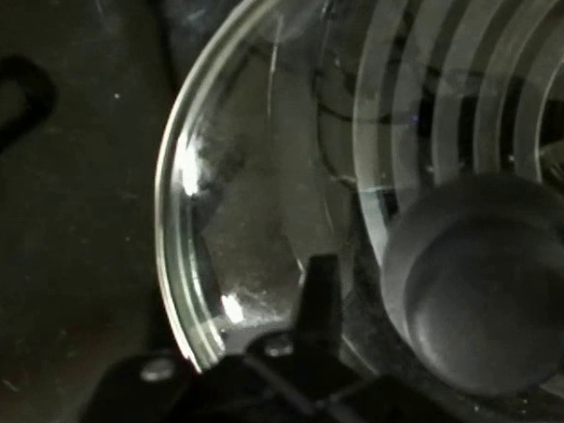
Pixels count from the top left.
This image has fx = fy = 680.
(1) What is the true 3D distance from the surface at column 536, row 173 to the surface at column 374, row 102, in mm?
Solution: approx. 53 millimeters
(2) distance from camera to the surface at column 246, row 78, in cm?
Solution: approx. 20.3 centimeters
